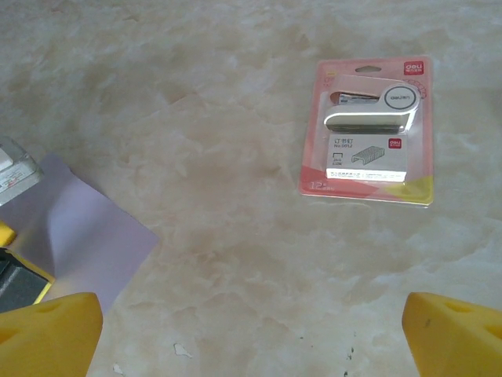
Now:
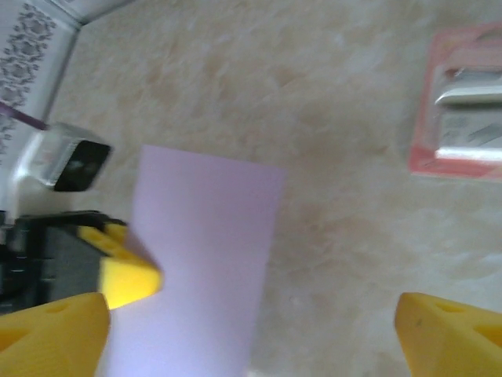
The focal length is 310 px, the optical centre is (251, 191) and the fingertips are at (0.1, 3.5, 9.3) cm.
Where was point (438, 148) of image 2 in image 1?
[327, 167]
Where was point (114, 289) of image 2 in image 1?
out of view
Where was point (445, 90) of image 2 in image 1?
[332, 112]
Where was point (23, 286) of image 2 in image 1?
out of view
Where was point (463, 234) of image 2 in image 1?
[354, 256]
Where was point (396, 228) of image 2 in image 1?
[289, 253]
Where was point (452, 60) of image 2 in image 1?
[336, 85]
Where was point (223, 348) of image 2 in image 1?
out of view
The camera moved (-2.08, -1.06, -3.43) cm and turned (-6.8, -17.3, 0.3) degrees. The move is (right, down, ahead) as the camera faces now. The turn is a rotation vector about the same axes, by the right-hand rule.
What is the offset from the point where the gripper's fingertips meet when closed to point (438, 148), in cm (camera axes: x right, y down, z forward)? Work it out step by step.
In image 1: (327, 167)
Lens distortion: small
Corrected for the turn = (327, 167) rotated by (6.8, 17.3, -0.3) degrees = (440, 123)
Disparity in y = 123 - 148 = -25 px
Pixels from centre = 123 - 191 = -68 px
Depth = (focal length * move down - pixels from centre * move ahead) / disparity = (310 * (-1.06) - (-68) * (-3.43)) / (-25) = (-328.6 - 233.24) / (-25) = -561.84 / (-25) = 22.5 cm
Right of the camera ≈ 13.8 cm
Down from the camera ≈ -3.2 cm
Offset = (right, down, depth) - fingertips = (13.8, -3.2, 22.5) - (0.1, 3.5, 9.3) = (13.7, -6.7, 13.2) cm
Would the fingertips close on that exact spot? no
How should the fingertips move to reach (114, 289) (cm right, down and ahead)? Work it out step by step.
In image 1: out of view, so can't triangulate
Estimated depth ≈ 18.9 cm
Right of the camera = (x - centre x) * depth / focal length = (114 - 251) * 18.9 / 310 = -8.4 cm
Down from the camera = (y - centre y) * depth / focal length = (289 - 191) * 18.9 / 310 = 6.0 cm
Offset = (right, down, depth) - fingertips = (-8.4, 6.0, 18.9) - (0.1, 3.5, 9.3) = (-8.5, 2.5, 9.6) cm
Would the fingertips close on that exact spot? no
